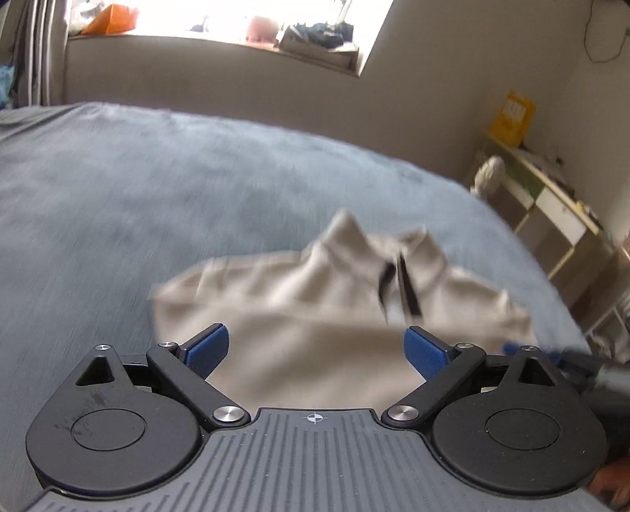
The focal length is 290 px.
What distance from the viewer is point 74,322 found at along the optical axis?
0.17 metres

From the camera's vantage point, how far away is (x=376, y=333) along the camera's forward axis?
9.12 inches

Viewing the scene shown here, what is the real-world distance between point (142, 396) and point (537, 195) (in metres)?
1.41

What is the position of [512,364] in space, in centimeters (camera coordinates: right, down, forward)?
(6.3, 3.3, 7.5)

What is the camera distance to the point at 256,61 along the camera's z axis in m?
0.98

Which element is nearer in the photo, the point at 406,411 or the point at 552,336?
the point at 406,411

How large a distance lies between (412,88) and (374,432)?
140.2cm

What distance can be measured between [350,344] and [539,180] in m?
1.28

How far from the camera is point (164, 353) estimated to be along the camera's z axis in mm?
85

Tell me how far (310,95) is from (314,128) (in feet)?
0.51

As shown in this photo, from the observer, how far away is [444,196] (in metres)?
0.58

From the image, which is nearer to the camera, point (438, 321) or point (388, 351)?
point (388, 351)

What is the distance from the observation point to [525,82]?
1.03 meters

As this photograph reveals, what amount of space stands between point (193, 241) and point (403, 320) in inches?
8.43

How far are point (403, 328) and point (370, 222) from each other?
189mm

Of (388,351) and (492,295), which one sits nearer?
(388,351)

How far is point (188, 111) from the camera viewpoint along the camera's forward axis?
1051 mm

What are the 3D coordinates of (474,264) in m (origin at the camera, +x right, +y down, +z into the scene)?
(0.252, 0.005, 0.419)

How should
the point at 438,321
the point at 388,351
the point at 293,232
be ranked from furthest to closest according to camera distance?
the point at 293,232, the point at 438,321, the point at 388,351

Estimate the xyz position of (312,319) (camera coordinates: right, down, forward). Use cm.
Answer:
(-0.2, 4.3, 21.7)

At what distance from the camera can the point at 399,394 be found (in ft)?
0.67

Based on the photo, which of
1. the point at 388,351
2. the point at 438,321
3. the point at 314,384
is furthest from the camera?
the point at 438,321

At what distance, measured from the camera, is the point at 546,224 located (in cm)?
104.9
